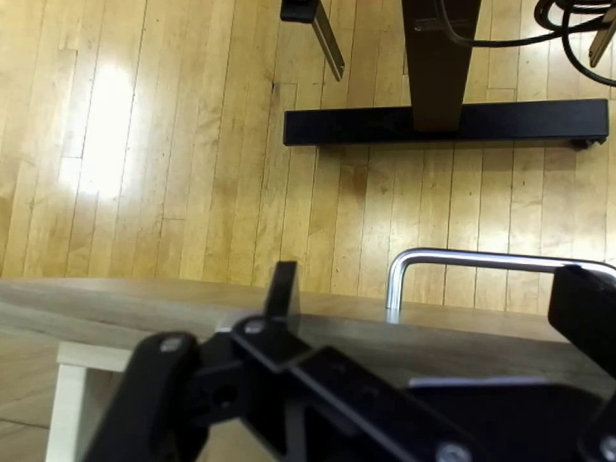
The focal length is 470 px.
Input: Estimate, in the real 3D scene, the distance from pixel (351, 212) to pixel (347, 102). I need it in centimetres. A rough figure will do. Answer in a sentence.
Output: Measured in 3D, the distance from pixel (351, 212) to pixel (347, 102) is 23 centimetres.
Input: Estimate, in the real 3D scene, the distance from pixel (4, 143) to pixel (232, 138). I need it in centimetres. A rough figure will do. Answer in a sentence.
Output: Measured in 3D, the distance from pixel (4, 143) to pixel (232, 138) is 57 centimetres.
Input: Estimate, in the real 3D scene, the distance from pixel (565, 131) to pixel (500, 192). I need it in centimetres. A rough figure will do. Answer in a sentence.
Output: Measured in 3D, the distance from pixel (565, 131) to pixel (500, 192) is 15 centimetres.
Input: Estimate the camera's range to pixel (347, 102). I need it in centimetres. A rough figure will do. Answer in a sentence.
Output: The distance between the lens and pixel (347, 102) is 97 centimetres.
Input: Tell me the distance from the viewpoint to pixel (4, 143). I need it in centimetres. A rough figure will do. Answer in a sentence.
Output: Relative to the camera, pixel (4, 143) sits at a depth of 116 centimetres.
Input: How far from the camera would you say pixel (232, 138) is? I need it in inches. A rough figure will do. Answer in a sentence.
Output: Along the camera's viewing axis, pixel (232, 138) is 40 inches out.
